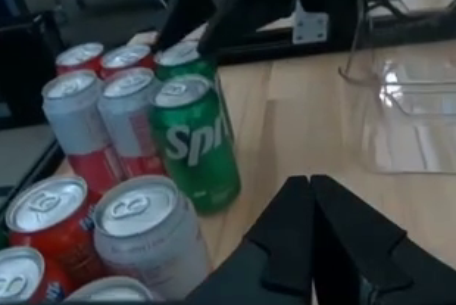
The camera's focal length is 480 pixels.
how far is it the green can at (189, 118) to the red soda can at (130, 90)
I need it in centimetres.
7.4 cm
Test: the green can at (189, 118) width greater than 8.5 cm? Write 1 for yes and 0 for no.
0
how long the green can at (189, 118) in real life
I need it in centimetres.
13.1 cm
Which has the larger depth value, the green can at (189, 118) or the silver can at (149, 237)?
the green can
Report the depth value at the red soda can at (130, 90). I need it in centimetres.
44.0 cm
